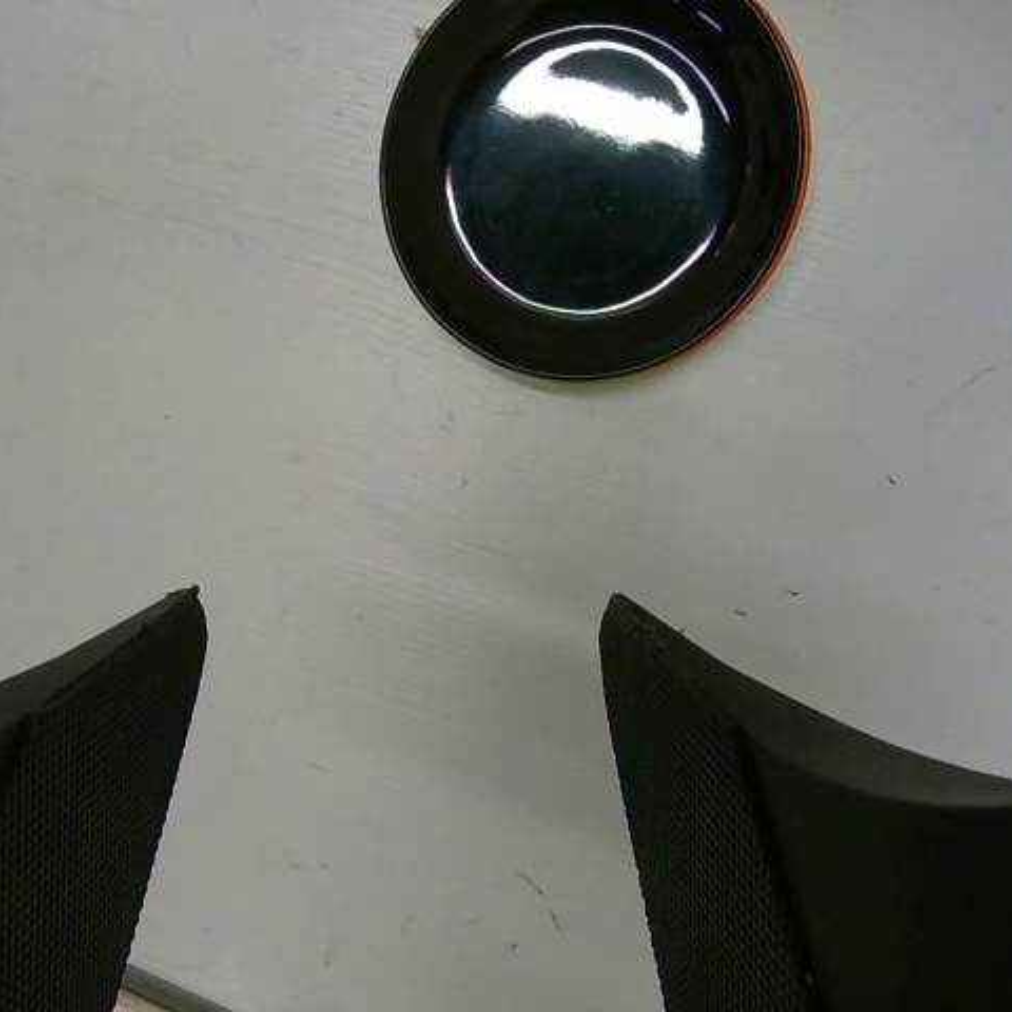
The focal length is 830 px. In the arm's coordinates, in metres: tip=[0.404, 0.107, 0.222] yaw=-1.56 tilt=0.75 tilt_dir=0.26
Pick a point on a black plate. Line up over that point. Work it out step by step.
Black plate: at (595, 163)
Where the gripper would land: (530, 478)
Error right in the picture ≈ 0.024 m
Error up in the picture ≈ 0.121 m
Picture right, in the arm's axes = (cos(yaw), sin(yaw)) = (cos(-1.56), sin(-1.56)) = (0.011, -1.000)
Picture up, in the arm's axes = (-sin(yaw), cos(yaw)) = (1.000, 0.011)
Move = error right × picture right + error up × picture up = 0.024 × (0.011, -1.000) + 0.121 × (1.000, 0.011) = (0.121, -0.023) m
Goal = tip + move = (0.404, 0.107) + (0.121, -0.023) = (0.525, 0.084) m
Distance to move = √(0.121² + (-0.023)²) = 0.123 m
Lined up before the move (within 0.02 m)? 0.123 ≥ 0.02, so no
